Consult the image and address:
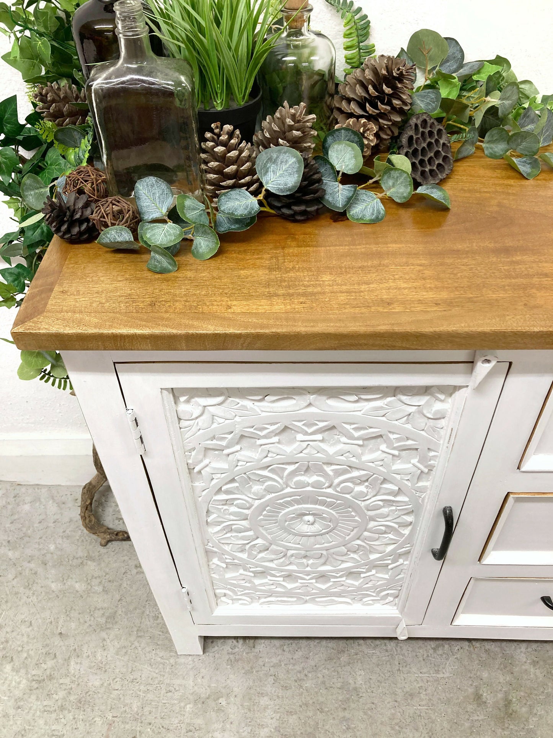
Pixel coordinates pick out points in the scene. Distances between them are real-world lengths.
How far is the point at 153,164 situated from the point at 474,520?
0.62 m

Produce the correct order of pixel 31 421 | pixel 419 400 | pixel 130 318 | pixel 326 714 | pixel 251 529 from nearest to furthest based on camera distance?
pixel 130 318, pixel 419 400, pixel 251 529, pixel 326 714, pixel 31 421

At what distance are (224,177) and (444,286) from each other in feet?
0.85

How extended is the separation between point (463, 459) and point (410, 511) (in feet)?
0.43

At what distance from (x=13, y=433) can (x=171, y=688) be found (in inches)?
26.7

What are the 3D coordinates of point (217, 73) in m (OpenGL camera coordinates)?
(-0.07, 0.33, -0.62)

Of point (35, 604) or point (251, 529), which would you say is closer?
point (251, 529)

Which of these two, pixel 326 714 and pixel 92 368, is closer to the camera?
pixel 92 368

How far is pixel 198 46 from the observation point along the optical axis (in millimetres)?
597

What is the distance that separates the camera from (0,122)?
0.76 metres

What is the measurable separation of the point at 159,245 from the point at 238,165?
0.12 metres

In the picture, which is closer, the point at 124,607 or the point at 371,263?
the point at 371,263

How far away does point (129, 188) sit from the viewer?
640 millimetres

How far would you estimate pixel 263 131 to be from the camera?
619 millimetres

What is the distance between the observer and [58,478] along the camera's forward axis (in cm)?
140

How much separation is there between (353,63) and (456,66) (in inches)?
5.5

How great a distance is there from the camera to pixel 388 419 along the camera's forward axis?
0.66 meters

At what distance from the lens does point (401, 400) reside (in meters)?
0.64

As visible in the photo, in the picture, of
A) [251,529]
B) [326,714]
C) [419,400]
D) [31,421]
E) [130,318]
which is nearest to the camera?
[130,318]

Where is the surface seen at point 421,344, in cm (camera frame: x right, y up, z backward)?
(14, 2, -53)

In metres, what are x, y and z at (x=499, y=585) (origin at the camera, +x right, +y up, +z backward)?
(0.36, -0.35, -0.91)

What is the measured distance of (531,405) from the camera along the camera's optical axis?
63 centimetres

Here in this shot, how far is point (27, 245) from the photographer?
0.73m
